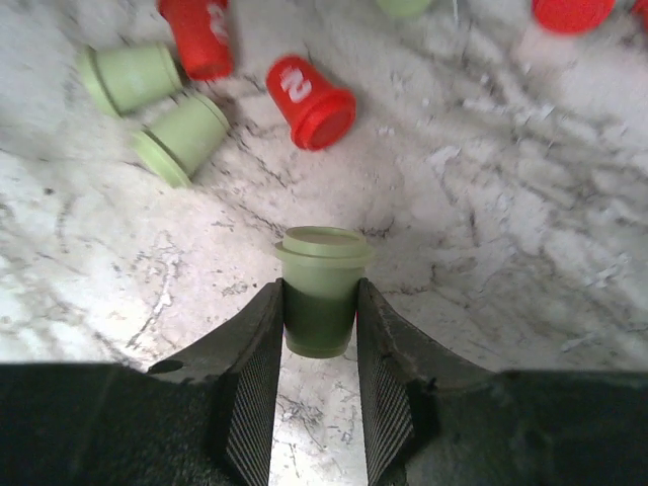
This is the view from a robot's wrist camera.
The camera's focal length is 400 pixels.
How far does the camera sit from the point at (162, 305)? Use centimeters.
about 20.7 centimeters
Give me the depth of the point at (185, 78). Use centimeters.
about 21.8 centimeters
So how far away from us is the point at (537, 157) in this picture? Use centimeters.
about 20.9 centimeters
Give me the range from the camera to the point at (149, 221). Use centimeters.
about 21.2 centimeters
